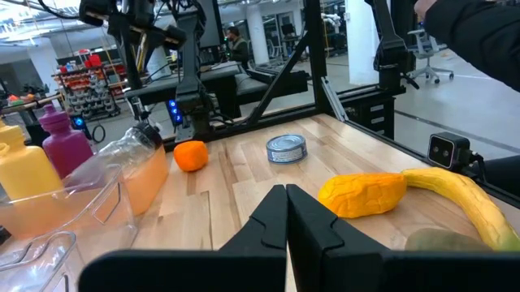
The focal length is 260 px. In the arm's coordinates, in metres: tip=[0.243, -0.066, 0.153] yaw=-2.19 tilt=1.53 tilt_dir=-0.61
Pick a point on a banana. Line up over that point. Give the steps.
Banana: at (473, 201)
Spot straight below the gripper: below the image
Error right in the image ≈ 0.201 m
Error up in the image ≈ 0.154 m
Image right, in the arm's axes = (cos(yaw), sin(yaw)) = (cos(-2.19), sin(-2.19)) = (-0.580, -0.814)
Image up, in the arm's axes = (-sin(yaw), cos(yaw)) = (0.814, -0.580)
Move = error right × image right + error up × image up = 0.201 × (-0.580, -0.814) + 0.154 × (0.814, -0.580) = (0.009, -0.253) m
Goal = tip + move = (0.243, -0.066) + (0.009, -0.253) = (0.252, -0.319) m
Distance to move = √(0.009² + (-0.253)²) = 0.253 m
Lined up to begin with (within 0.02 m)? 0.253 ≥ 0.02, so no
